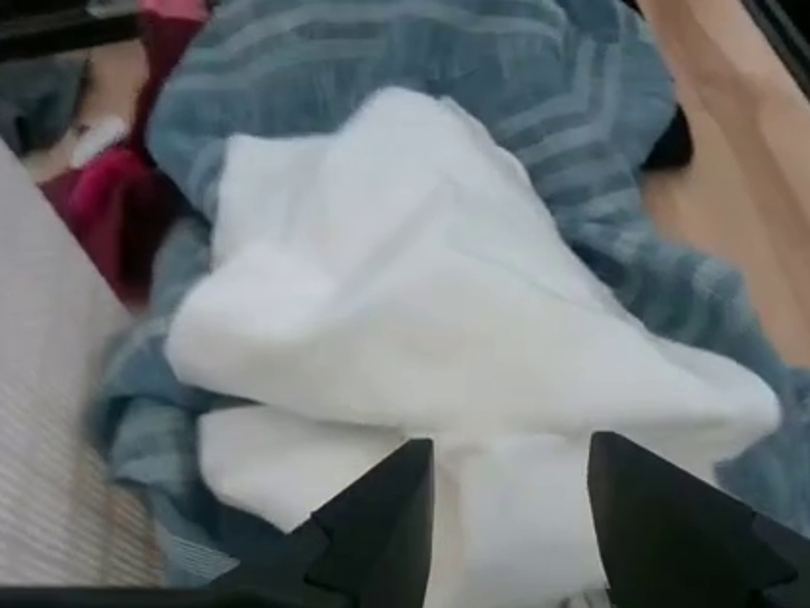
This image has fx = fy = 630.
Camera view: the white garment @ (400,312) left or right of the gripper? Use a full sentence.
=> With the gripper as reference, the white garment @ (400,312) sits to the left.
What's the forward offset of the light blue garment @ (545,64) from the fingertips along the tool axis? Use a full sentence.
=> Ignoring sideways offset, the light blue garment @ (545,64) is ahead of the fingertips along the tool axis by 218 millimetres.
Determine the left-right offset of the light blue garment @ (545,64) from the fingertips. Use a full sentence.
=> Seen from the wrist camera, the light blue garment @ (545,64) is offset from the fingertips by 27 millimetres to the right.
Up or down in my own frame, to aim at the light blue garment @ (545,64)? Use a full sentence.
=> For the jaws to point directly at the light blue garment @ (545,64), the camera frame direction is up.
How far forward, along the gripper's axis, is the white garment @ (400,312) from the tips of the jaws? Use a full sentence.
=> The gripper's remaining advance to be level with the white garment @ (400,312) is 62 millimetres.
